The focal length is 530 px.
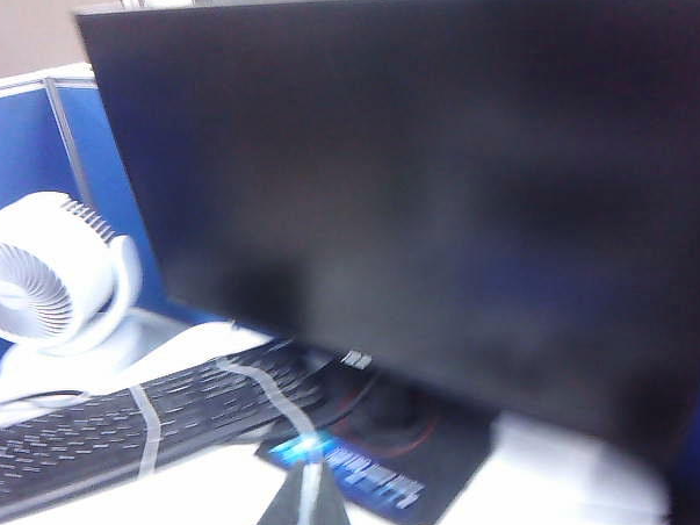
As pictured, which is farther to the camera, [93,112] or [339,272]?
[93,112]

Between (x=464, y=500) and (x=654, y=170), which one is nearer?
(x=654, y=170)

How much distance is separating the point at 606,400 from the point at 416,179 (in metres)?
0.24

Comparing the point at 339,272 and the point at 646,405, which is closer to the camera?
the point at 646,405

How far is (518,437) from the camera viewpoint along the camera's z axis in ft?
2.09

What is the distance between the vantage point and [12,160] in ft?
2.73

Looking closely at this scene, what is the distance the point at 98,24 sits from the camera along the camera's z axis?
58.1 centimetres

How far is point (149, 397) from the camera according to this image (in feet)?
2.35

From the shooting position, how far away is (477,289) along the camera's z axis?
1.492ft

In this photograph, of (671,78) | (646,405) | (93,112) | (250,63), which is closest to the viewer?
(671,78)

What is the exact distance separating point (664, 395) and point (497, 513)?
239mm

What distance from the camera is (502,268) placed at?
0.43 meters

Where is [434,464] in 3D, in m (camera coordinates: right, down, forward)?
(0.096, 0.229, 0.600)

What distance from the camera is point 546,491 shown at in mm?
569

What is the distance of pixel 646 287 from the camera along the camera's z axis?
0.37 meters

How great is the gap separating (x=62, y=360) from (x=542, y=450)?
0.73m

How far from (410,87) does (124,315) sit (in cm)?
68.3

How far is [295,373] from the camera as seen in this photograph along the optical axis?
2.413ft

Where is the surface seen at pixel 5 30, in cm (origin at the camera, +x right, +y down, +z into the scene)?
(-160.3, -107.7, 248.3)

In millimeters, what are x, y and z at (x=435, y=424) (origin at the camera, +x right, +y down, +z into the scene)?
(106, 199, 648)

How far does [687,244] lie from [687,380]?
10.8 centimetres

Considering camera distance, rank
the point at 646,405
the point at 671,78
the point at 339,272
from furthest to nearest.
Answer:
the point at 339,272, the point at 646,405, the point at 671,78

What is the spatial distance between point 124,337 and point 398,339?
565 millimetres
